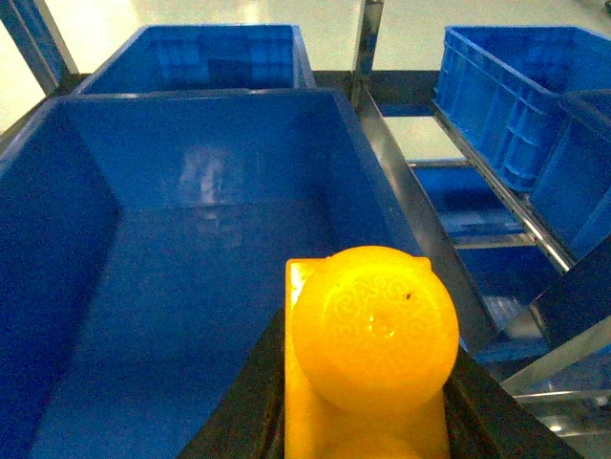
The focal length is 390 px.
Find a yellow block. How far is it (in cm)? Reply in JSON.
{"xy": [372, 324], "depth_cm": 6.3}
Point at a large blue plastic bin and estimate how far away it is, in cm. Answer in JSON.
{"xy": [164, 57], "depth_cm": 82.8}
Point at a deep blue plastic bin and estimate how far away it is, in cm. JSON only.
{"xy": [571, 195], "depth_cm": 51.8}
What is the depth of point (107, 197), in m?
0.523
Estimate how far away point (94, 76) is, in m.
0.569
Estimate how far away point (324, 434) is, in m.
0.066
